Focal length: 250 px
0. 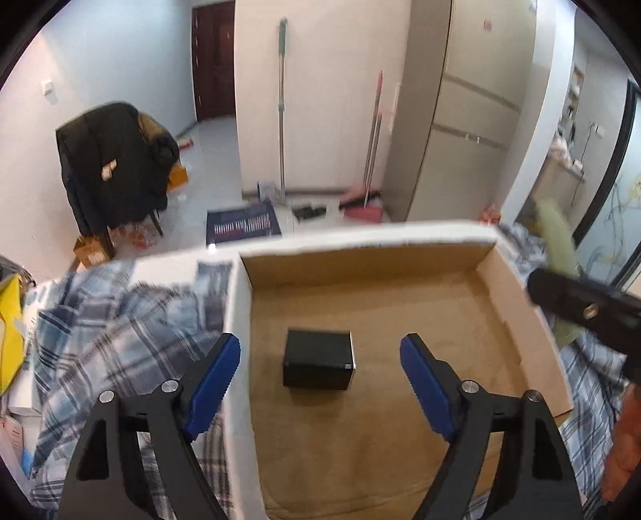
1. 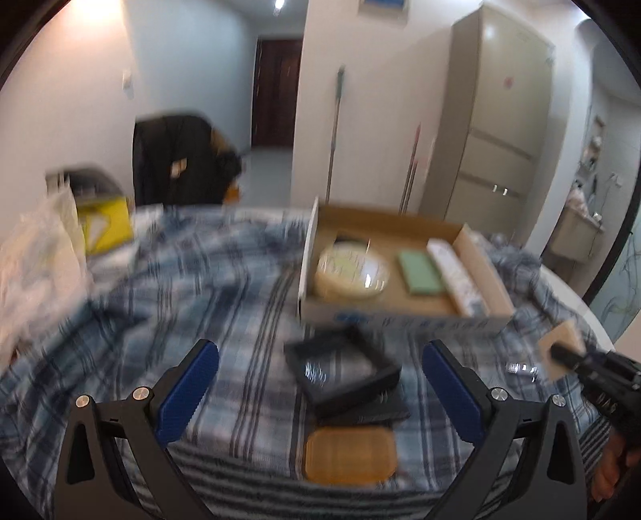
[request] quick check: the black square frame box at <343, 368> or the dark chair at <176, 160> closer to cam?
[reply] the black square frame box
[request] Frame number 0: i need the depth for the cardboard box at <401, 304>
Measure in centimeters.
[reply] 19.6cm
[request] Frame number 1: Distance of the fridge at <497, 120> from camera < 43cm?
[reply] no
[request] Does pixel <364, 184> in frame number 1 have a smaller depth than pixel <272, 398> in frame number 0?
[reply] no
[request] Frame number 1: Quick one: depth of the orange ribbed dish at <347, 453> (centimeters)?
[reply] 12.8cm
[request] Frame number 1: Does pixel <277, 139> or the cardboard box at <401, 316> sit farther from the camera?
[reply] pixel <277, 139>
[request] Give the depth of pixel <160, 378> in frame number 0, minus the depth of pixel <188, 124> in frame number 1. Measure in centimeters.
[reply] -88.8cm
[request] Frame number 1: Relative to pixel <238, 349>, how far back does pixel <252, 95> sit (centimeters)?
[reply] 313.2cm
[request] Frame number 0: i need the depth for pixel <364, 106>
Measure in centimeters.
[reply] 118.2cm
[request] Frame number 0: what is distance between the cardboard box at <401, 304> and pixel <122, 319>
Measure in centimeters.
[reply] 23.0cm
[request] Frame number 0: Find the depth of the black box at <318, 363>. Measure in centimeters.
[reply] 13.1cm
